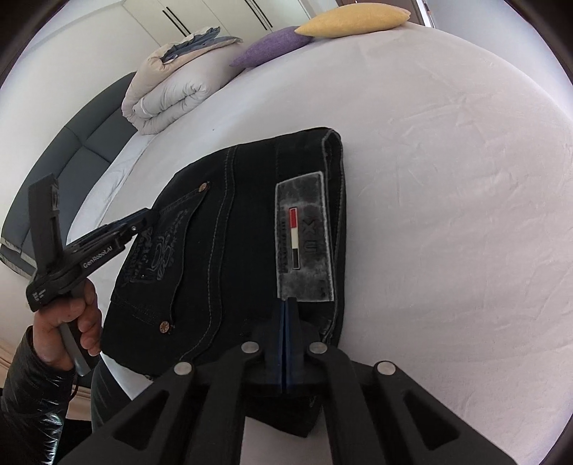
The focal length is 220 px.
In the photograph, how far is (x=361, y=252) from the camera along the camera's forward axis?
0.460ft

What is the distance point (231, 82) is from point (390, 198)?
1011 millimetres

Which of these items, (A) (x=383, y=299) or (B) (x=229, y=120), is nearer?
(A) (x=383, y=299)

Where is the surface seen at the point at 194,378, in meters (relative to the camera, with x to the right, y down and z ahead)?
(-0.032, 0.046, 0.061)

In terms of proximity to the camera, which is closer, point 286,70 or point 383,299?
point 383,299

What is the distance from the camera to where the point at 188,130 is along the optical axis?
596 mm

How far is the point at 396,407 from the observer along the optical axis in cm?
4.7

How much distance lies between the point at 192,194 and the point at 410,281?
0.819 feet

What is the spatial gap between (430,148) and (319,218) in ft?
0.41

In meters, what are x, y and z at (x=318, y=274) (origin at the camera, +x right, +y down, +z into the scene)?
(0.019, 0.017, 0.130)

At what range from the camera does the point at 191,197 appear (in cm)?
24.9

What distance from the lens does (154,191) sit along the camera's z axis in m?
0.45

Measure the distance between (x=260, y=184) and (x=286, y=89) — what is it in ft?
1.06

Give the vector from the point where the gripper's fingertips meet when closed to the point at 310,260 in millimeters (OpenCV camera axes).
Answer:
(13, -28, 6)

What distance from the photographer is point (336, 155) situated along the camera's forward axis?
0.17 metres

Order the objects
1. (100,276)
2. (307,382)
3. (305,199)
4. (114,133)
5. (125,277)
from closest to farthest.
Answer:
(307,382)
(305,199)
(125,277)
(100,276)
(114,133)

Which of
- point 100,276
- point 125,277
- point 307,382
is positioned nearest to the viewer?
point 307,382

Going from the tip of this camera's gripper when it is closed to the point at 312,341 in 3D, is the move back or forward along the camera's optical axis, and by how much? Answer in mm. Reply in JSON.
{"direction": "back", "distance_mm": 42}

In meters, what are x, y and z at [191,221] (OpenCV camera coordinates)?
(-0.107, -0.027, 0.229)

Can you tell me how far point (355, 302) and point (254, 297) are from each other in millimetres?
70

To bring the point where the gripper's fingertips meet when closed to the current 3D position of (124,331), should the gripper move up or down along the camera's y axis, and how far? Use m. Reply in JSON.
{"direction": "down", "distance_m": 0.071}

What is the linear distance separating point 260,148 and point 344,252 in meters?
0.14

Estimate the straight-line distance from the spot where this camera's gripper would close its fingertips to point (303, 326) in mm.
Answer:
33

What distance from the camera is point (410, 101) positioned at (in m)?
0.19

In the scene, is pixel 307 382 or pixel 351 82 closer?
pixel 307 382

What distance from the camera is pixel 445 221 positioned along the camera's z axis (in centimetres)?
11.9

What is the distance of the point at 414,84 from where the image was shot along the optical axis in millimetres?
207
